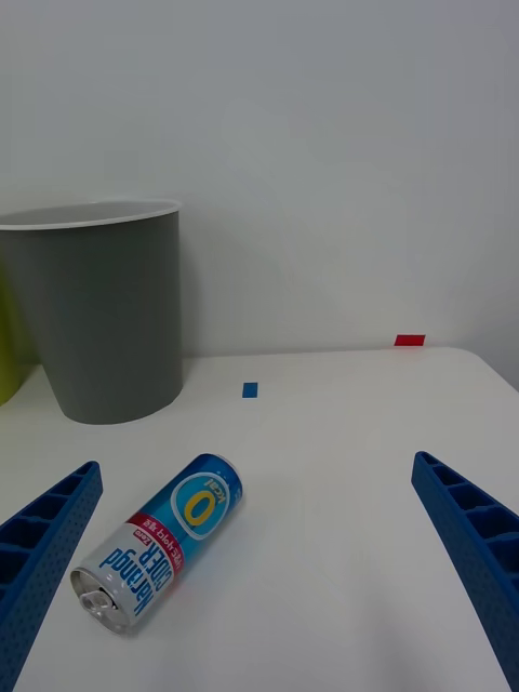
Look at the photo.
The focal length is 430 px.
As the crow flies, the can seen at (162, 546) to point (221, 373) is 0.326 m.
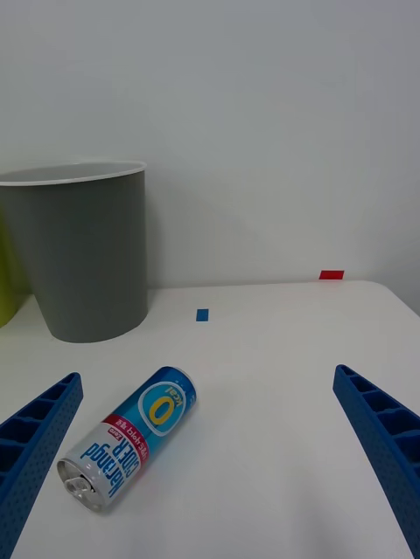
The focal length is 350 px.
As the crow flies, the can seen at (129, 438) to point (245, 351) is 0.216 m.
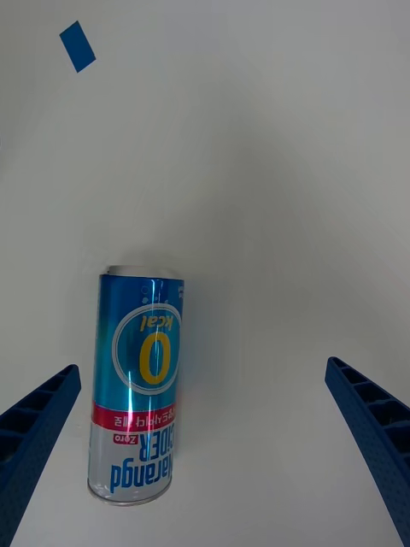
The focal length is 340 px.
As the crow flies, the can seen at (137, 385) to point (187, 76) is 0.210 m.
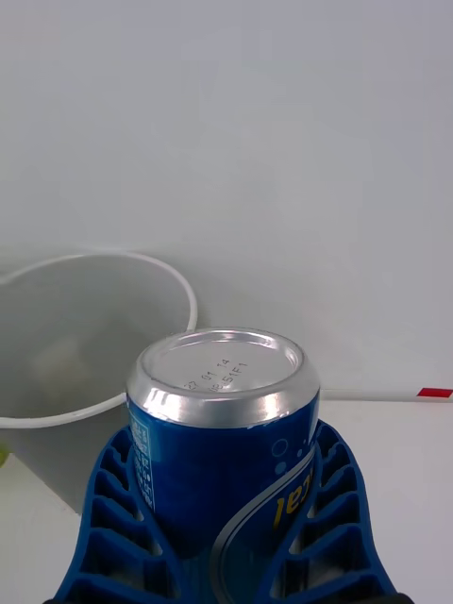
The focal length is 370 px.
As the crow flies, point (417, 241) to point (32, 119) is 0.366 m.
